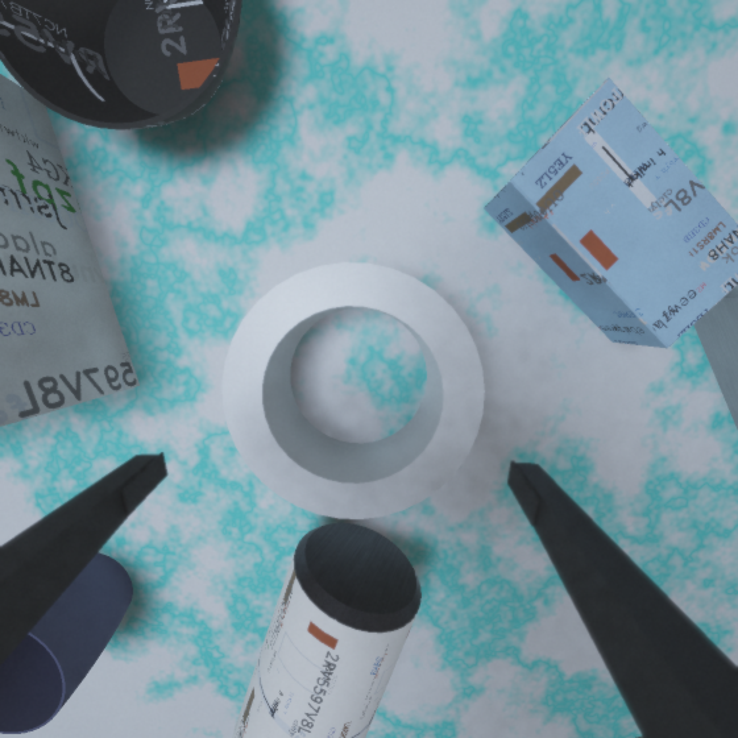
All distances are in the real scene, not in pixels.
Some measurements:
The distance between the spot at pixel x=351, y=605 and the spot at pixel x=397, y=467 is 6.0 cm.
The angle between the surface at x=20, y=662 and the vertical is 6 degrees.
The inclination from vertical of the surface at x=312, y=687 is 77 degrees.
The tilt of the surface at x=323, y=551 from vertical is 0 degrees.
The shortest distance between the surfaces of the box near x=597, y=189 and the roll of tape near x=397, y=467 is 5.3 cm.
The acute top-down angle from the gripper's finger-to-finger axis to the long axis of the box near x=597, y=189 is 43 degrees.
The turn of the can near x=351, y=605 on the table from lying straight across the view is 71 degrees.
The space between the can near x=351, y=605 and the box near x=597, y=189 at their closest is 15.7 cm.
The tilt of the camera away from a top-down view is 9 degrees.
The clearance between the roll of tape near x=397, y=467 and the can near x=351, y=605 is 2.6 cm.
